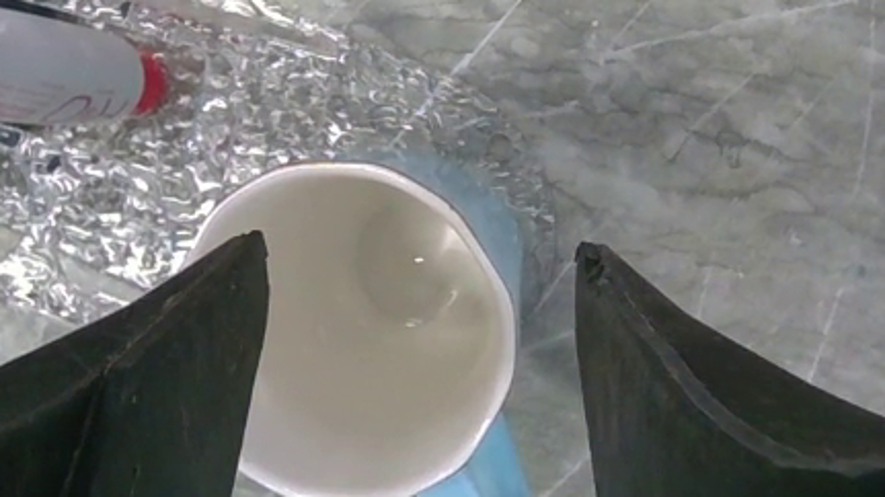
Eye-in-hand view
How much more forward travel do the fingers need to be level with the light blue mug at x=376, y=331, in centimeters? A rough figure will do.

7 centimeters

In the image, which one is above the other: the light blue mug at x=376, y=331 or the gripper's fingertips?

the gripper's fingertips

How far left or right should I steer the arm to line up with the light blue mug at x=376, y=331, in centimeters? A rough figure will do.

left by 2 centimeters

